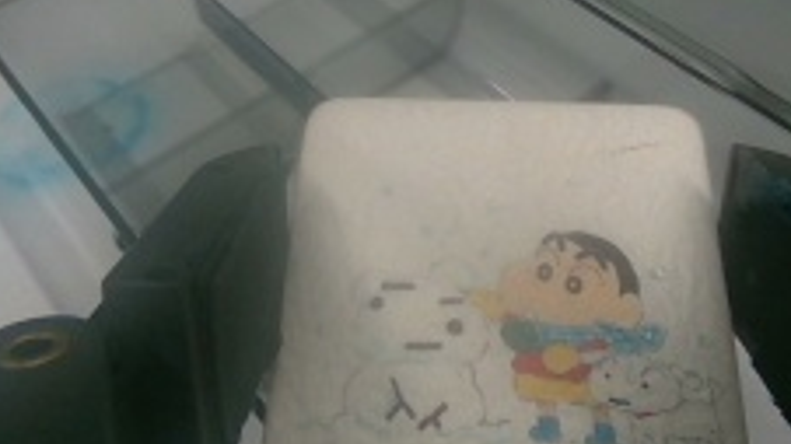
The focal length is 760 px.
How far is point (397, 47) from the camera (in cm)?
24.8
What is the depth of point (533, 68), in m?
0.242
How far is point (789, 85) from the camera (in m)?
0.234
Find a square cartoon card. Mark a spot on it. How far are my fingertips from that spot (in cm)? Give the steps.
Where the fingertips would meet: at (503, 222), depth ≈ 11.2 cm
Square cartoon card: at (502, 396), depth ≈ 8.5 cm
Ahead = object depth - fingertip depth = 8.5 - 11.2 = -2.7 cm
Right of the fingertips ≈ -0.2 cm
Down from the fingertips ≈ 1.8 cm
Distance = √(ahead² + right² + down²) = √((-2.7)² + (-0.2)² + 1.8²) = 3.3 cm
